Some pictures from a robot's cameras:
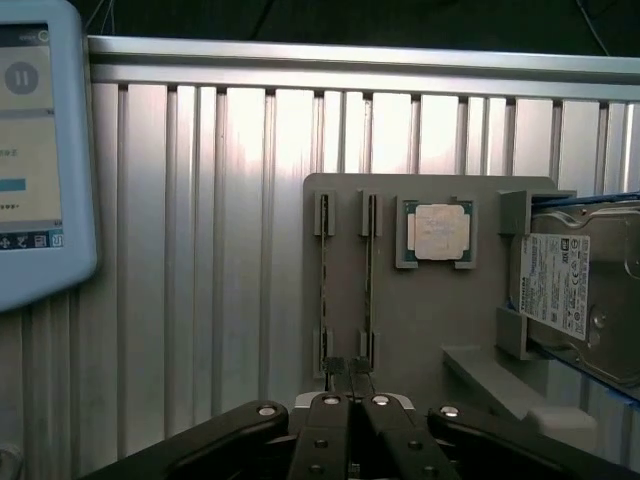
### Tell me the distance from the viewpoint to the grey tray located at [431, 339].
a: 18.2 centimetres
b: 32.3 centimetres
b: 32.3 centimetres

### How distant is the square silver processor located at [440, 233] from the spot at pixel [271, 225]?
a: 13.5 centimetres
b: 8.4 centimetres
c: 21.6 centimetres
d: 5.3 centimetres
a: 13.5 centimetres

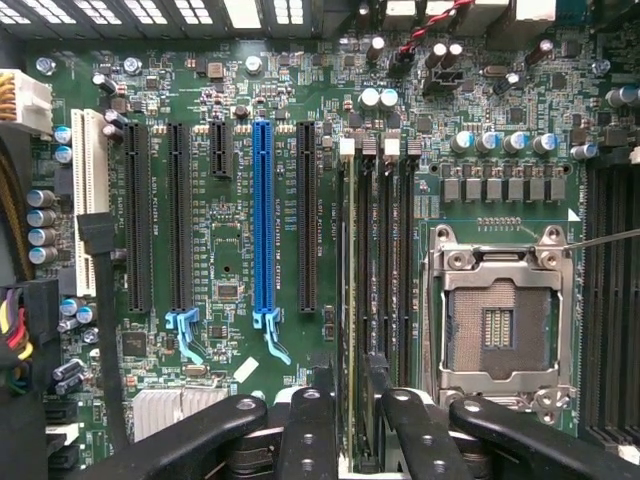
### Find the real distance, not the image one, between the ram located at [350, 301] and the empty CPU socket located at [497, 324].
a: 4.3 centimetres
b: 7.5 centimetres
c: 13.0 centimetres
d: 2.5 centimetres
b: 7.5 centimetres

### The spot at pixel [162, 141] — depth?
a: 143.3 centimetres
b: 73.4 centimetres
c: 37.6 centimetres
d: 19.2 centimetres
d: 19.2 centimetres

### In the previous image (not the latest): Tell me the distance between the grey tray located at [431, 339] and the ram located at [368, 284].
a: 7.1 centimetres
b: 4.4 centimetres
a: 7.1 centimetres

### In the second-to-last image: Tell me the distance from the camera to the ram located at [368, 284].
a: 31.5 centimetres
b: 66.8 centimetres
a: 31.5 centimetres

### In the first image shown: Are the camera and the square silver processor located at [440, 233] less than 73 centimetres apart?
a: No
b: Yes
b: Yes

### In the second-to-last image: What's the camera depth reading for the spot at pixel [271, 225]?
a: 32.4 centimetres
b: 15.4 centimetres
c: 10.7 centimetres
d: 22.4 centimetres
a: 32.4 centimetres

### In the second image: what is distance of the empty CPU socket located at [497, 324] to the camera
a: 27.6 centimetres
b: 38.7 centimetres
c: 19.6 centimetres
c: 19.6 centimetres

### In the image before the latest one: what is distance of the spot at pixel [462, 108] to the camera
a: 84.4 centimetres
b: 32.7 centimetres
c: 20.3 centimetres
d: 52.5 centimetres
b: 32.7 centimetres

